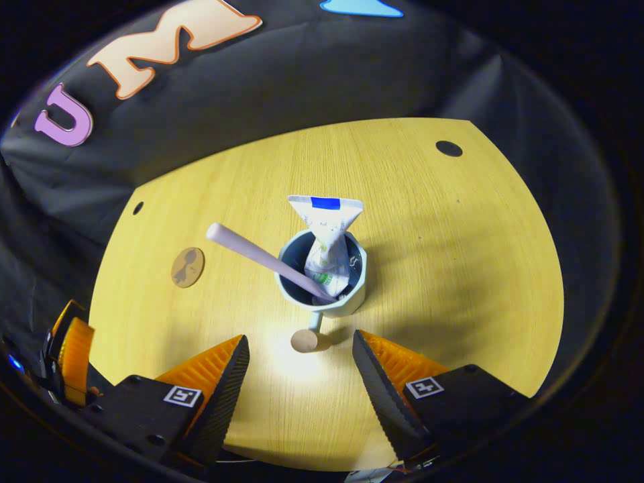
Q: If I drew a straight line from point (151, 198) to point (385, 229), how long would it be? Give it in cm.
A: Approximately 65 centimetres.
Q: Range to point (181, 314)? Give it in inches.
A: Approximately 11 inches.
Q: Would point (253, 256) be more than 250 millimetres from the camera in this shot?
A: No.
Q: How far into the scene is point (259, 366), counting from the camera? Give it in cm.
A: Approximately 23 centimetres.
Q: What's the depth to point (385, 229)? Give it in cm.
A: Approximately 28 centimetres.
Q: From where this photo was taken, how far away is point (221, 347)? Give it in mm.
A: Approximately 113 millimetres.
